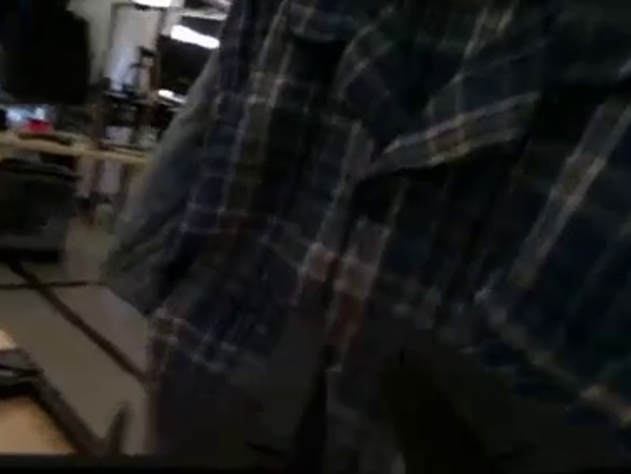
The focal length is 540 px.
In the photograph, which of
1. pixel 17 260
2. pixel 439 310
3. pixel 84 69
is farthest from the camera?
pixel 17 260

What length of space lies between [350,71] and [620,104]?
17.7 centimetres

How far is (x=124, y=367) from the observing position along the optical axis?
6.898ft

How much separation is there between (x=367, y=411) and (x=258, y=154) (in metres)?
0.21

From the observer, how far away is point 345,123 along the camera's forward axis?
39.7 centimetres

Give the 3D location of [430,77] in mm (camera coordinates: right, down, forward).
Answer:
(79, -109, 375)

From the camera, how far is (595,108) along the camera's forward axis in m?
0.29

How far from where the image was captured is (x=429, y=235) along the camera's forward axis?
35.5 cm

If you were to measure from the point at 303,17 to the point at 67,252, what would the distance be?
310.6 cm

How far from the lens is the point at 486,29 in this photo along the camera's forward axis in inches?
13.39

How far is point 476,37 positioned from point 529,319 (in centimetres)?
17.9

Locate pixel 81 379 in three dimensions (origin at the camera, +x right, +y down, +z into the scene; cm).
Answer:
(-84.9, 51.5, 193.4)

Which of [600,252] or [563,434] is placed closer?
[563,434]

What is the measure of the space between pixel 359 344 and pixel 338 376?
30 mm

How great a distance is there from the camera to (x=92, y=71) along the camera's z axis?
240mm

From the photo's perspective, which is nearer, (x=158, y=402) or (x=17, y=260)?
(x=158, y=402)

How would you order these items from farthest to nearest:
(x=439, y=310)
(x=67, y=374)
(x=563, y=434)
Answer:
(x=67, y=374)
(x=439, y=310)
(x=563, y=434)

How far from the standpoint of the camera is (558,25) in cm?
30.1

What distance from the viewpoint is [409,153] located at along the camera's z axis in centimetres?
34.8

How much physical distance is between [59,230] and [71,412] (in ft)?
8.55

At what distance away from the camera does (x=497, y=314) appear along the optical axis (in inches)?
12.04

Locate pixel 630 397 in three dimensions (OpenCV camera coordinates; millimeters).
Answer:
(148, 76, 255)

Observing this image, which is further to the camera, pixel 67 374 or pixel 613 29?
pixel 67 374
